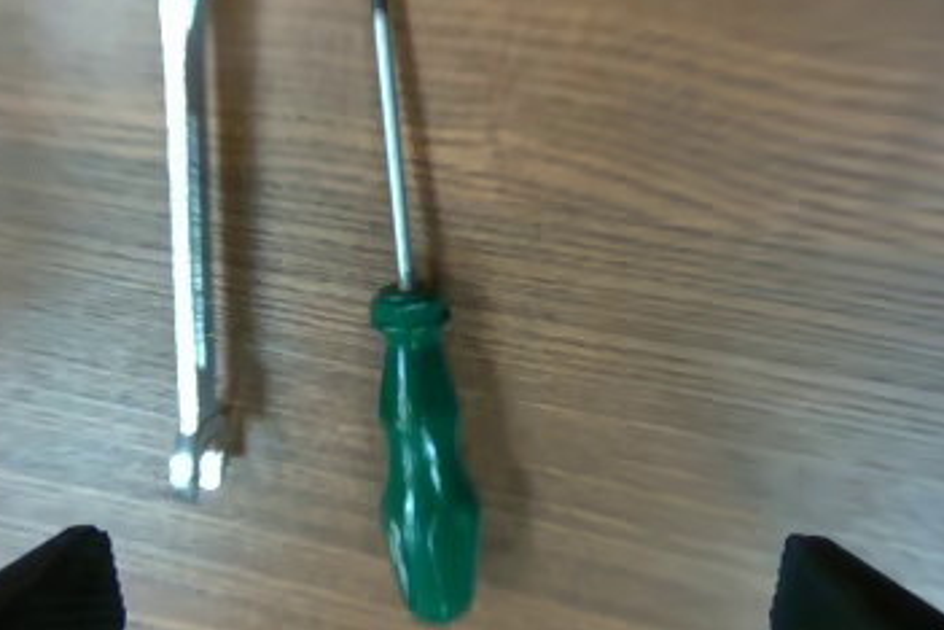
**Question:** Determine whether the silver L-shaped metal wrench at <192, 205> must be displaced right or left in the image frame to align with the gripper.
**Answer:** right

**Question:** Is the straight-line distance from the robot's fingertips to the green-handled screwdriver at <423, 448> at most 4 cm?
**Answer:** nope

**Question:** Compared to the silver L-shaped metal wrench at <192, 205>, which way vertically is the green-handled screwdriver at <423, 448> in the image, down or up?
**Answer:** down

